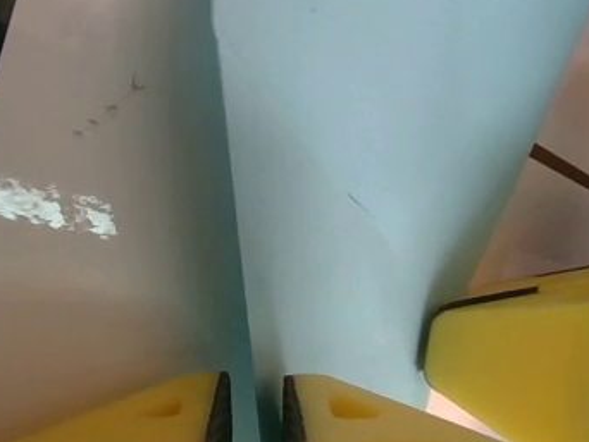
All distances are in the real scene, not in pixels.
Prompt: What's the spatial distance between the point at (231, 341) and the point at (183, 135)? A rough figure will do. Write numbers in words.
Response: three centimetres

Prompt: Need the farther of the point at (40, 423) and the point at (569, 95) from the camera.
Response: the point at (569, 95)

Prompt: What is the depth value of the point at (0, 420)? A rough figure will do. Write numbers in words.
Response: eight centimetres

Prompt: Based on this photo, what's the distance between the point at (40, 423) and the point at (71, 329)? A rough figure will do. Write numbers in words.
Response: one centimetre

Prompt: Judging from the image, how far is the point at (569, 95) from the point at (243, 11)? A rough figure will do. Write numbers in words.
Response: twelve centimetres

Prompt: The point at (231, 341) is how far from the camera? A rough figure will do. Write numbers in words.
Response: ten centimetres

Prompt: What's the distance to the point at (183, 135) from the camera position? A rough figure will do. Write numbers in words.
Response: nine centimetres

